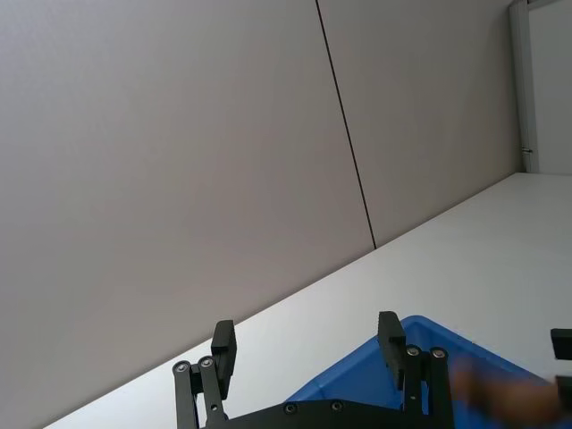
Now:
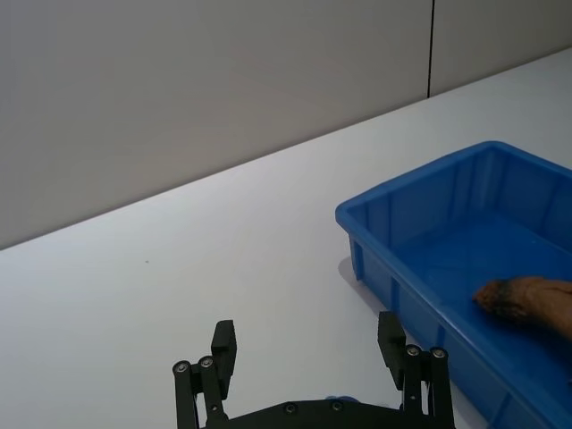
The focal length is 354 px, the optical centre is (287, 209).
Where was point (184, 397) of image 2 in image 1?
on the gripper
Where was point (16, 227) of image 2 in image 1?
out of view
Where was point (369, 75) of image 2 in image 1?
[315, 241]
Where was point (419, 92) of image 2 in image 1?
[366, 245]
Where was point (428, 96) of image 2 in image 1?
[375, 246]
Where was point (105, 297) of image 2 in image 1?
out of view
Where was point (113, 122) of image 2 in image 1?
[71, 330]
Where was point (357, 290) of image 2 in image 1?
out of view
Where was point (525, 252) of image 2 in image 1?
out of view
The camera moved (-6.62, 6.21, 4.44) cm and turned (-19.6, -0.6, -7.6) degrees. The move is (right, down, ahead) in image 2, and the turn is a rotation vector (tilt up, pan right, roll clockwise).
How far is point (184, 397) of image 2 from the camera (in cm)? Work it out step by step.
In image 1: it moves with the camera, so can't triangulate
Depth ≈ 14.5 cm
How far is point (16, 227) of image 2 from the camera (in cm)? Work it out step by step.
In image 1: out of view, so can't triangulate
Depth ≈ 41.3 cm
